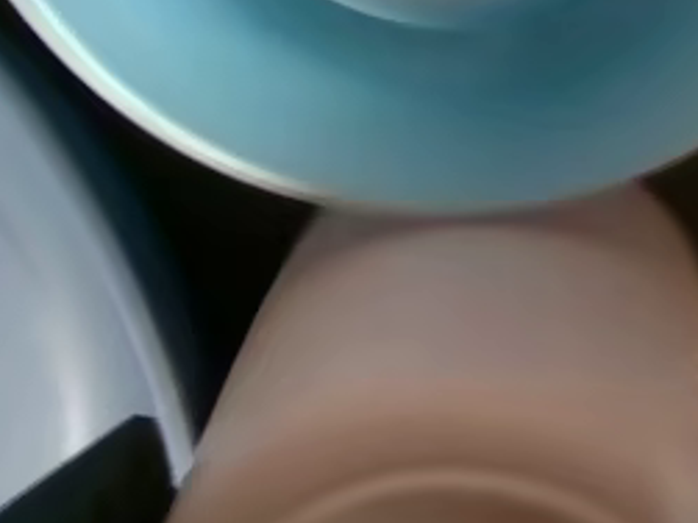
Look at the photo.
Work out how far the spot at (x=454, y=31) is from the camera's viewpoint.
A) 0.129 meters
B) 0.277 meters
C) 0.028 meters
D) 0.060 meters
A
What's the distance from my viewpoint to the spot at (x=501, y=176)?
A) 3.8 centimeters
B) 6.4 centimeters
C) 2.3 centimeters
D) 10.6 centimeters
D
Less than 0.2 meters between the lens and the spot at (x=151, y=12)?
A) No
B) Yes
B
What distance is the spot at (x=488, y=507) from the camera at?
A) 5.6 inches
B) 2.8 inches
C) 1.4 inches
B
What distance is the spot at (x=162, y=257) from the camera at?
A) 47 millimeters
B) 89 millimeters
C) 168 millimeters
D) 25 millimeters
C
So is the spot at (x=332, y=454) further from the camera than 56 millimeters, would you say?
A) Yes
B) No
A
